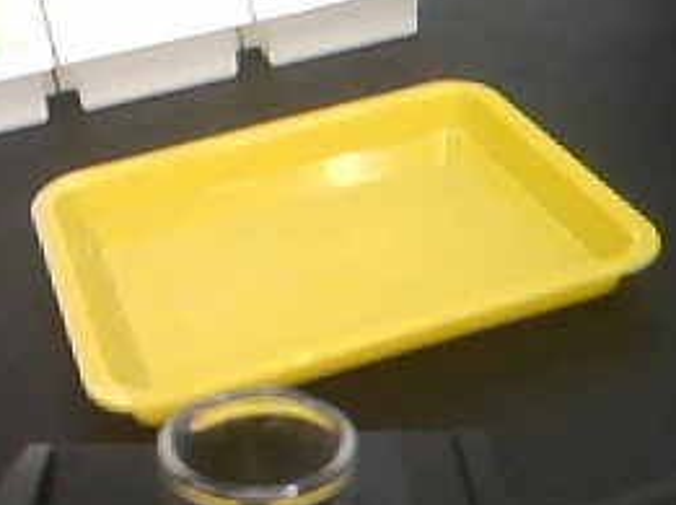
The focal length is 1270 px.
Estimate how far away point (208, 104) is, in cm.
100.0
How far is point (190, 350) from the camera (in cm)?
73.1
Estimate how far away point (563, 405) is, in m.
0.652
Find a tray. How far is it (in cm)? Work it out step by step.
Position in the image: (343, 236)
Edge pixels: (63, 312), (581, 164)
Apparent span = sqrt((581 - 63)^2 + (312 - 164)^2) = 539 px
True span: about 33.0 cm
Distance = focal length * true span / apparent span = 1270 * 33.0 / 539 = 77.8 cm
